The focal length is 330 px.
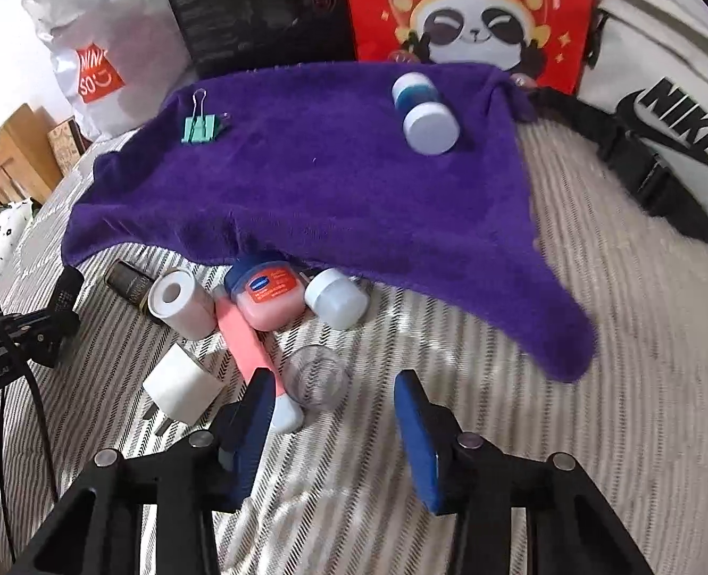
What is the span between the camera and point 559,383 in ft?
0.42

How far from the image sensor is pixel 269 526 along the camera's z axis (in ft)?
0.36

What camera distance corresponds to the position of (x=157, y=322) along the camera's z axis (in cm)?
17.1

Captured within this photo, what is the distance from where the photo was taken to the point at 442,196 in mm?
191

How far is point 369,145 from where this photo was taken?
22.6 cm

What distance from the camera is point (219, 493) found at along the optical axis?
0.06 meters

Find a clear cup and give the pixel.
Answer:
[319,374]

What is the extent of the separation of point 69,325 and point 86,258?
0.08m

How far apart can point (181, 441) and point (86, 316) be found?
0.630 feet

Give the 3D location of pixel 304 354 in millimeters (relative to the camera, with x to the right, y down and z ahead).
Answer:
(-24, 32, 153)

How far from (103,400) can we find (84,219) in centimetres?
14.8

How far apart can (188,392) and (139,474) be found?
6.9cm

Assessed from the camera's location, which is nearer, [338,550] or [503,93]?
[338,550]

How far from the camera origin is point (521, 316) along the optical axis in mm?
133

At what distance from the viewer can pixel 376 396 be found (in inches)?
5.48

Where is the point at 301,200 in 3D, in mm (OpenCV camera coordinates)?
(-33, -56, 203)

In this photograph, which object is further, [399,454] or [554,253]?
[554,253]

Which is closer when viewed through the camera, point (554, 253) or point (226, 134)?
point (554, 253)
